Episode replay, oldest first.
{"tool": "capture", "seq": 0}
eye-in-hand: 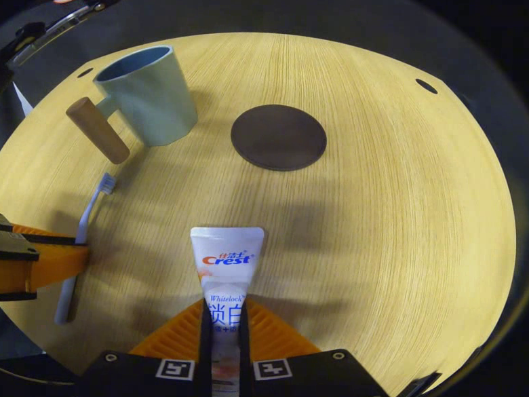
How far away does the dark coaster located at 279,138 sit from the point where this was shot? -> 7.5 inches
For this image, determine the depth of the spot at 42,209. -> 6.5 inches
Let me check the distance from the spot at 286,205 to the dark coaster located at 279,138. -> 2.8 inches
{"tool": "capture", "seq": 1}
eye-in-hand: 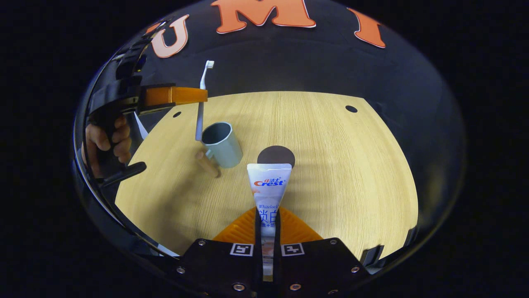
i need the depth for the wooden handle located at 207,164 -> 10.8 inches
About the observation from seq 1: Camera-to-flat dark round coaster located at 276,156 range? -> 13.1 inches
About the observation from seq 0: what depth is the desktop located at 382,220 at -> 6.3 inches
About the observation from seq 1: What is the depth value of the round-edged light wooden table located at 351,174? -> 10.4 inches
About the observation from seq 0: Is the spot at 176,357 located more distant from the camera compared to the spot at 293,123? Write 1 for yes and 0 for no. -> 0
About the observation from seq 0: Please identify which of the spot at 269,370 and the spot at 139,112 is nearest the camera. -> the spot at 269,370
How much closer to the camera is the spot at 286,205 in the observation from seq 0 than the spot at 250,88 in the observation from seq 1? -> 16.4 inches
